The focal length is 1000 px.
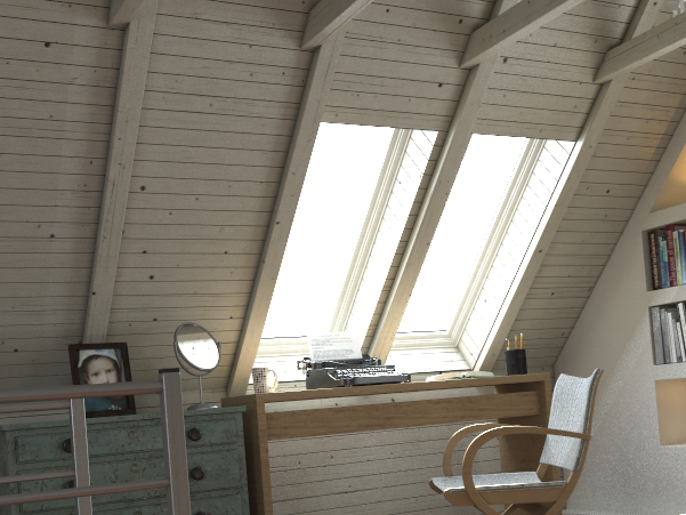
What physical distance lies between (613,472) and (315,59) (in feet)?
7.77

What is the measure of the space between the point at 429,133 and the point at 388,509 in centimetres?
167

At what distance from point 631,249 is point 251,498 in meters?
1.99

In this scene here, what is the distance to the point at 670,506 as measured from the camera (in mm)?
4126

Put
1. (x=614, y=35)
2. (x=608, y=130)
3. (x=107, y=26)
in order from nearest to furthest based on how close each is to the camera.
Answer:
(x=107, y=26)
(x=614, y=35)
(x=608, y=130)

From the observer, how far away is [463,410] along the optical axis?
4.00m

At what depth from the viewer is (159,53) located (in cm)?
314

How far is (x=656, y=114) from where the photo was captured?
13.3ft

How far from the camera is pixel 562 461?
3.30 metres

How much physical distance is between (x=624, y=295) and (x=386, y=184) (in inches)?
48.9

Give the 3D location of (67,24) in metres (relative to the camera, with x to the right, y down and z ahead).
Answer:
(-0.77, -0.65, 2.99)

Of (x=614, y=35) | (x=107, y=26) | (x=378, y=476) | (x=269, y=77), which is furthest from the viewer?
(x=378, y=476)

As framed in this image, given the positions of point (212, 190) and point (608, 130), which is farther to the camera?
point (608, 130)

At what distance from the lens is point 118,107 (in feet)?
10.3

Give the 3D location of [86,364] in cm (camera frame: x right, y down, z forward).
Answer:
(-88, 37, 350)

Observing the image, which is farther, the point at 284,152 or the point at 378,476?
the point at 378,476

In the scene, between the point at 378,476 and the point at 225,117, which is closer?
the point at 225,117

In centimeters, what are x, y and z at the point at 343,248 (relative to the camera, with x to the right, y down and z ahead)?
(0, -4, 423)

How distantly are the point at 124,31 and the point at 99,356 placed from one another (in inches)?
44.4

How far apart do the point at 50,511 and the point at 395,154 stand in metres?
1.81

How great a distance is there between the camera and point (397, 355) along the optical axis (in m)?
4.57

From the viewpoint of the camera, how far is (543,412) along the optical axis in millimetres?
4150

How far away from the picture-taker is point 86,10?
298 cm
